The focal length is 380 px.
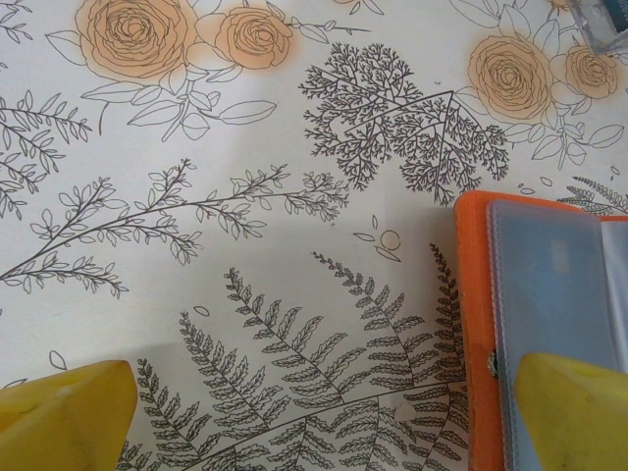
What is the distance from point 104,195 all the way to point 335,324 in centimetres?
8.6

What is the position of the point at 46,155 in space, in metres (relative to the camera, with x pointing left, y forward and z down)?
(0.087, 0.121, -0.026)

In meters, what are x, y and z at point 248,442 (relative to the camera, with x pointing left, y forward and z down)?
(0.021, 0.117, 0.063)

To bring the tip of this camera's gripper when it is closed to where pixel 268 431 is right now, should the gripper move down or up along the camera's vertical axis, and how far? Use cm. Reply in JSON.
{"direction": "down", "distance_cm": 2.6}

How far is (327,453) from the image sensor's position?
12.0 cm

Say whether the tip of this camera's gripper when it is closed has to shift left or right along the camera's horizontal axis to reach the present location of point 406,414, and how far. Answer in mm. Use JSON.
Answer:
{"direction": "right", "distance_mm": 28}

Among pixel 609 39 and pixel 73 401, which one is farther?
pixel 609 39

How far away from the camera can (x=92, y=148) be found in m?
0.124

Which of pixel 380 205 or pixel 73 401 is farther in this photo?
pixel 380 205

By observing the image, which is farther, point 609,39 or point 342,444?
point 609,39

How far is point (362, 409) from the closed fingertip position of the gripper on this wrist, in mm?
40

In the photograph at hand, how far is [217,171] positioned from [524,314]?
107 millimetres

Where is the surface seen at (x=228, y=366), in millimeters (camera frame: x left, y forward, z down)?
(28, 119, 41)

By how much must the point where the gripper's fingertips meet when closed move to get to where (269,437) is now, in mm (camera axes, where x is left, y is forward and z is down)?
(17, 24, 28)

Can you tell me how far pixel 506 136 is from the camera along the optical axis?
6.04 inches

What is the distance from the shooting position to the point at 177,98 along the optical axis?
0.434 feet

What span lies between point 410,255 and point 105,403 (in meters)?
0.101

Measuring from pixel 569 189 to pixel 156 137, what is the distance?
0.160m

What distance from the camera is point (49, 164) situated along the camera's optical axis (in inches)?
4.76

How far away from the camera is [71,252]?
0.117 meters

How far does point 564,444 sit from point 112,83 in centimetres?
16.1

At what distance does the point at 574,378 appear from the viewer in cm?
7.5

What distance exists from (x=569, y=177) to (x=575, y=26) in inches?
2.87

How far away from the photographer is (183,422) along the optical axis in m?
0.114

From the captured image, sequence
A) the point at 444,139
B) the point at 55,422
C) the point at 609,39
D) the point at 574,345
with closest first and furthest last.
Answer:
the point at 55,422 → the point at 574,345 → the point at 444,139 → the point at 609,39

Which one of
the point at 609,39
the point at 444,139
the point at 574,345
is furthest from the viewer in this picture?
the point at 609,39

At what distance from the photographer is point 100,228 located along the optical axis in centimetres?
12.0
